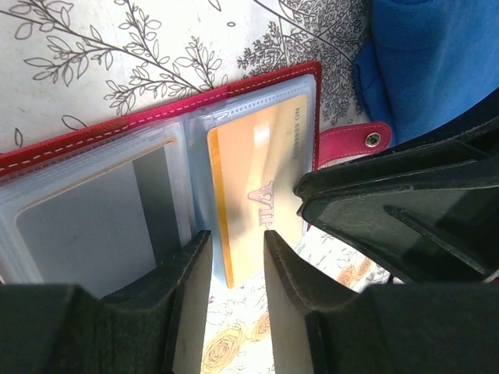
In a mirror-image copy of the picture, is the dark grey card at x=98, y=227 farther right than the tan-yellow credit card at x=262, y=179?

Yes

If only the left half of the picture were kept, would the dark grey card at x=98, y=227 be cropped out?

No

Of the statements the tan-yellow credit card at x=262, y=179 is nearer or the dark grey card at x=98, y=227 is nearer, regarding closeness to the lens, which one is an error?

The tan-yellow credit card is nearer

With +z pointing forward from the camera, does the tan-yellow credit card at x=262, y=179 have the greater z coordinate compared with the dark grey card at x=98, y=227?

Yes

